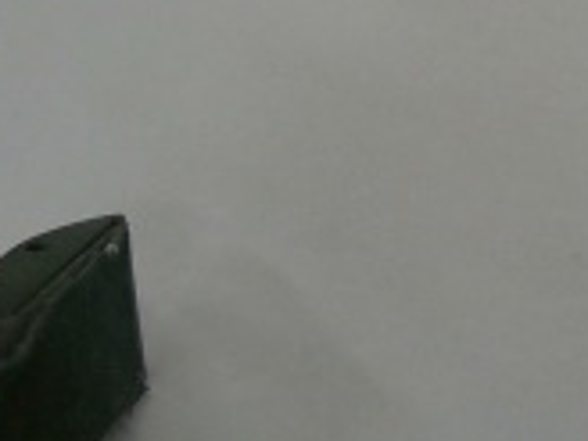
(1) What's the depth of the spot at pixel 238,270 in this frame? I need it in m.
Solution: Maybe 0.12 m.
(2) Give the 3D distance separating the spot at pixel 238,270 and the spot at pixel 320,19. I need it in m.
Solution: That's roughly 0.05 m.
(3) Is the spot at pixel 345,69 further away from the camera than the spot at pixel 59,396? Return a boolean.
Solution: true
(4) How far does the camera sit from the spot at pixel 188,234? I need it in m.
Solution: Maybe 0.12 m.
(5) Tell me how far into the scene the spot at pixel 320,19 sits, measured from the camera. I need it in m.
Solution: It's 0.14 m away.
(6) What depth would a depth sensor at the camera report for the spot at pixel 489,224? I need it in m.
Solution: About 0.12 m from the camera.
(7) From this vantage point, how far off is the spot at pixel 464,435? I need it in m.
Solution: Its depth is about 0.11 m.
